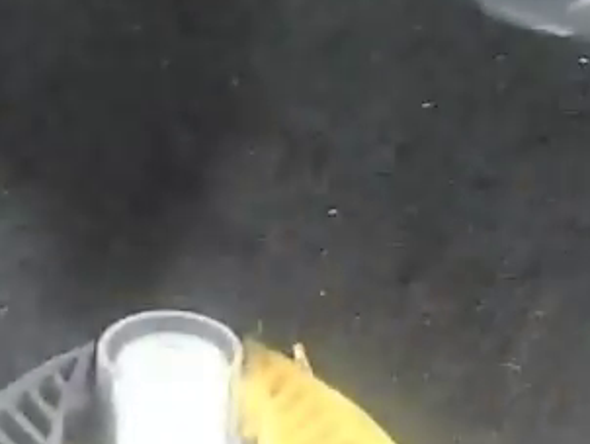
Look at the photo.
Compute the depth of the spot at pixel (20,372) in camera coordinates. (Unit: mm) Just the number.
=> 152
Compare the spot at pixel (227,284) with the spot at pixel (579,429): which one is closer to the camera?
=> spot at pixel (227,284)
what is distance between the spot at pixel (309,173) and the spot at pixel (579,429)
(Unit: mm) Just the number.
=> 94
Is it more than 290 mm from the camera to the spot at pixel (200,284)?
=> No
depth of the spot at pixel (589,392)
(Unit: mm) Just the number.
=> 196
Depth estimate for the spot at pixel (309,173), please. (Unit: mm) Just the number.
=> 151
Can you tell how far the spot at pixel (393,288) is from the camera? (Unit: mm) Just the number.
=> 168
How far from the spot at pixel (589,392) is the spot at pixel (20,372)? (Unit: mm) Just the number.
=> 119
